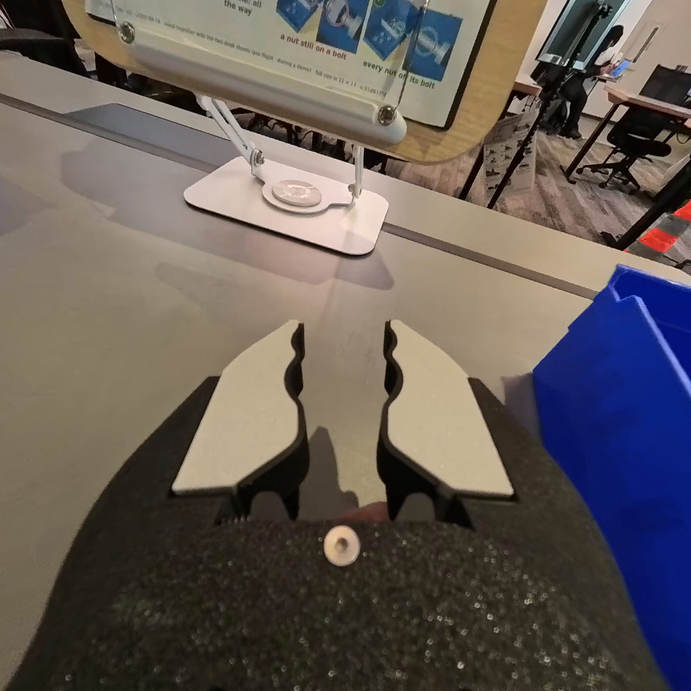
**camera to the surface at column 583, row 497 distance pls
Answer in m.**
0.161 m.

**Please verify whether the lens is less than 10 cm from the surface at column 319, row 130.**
No.

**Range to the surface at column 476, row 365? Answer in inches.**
9.9 in.

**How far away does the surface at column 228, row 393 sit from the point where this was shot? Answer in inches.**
3.4 in.

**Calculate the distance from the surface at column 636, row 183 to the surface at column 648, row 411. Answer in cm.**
488.3 cm.

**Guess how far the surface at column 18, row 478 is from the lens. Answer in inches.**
5.7 in.

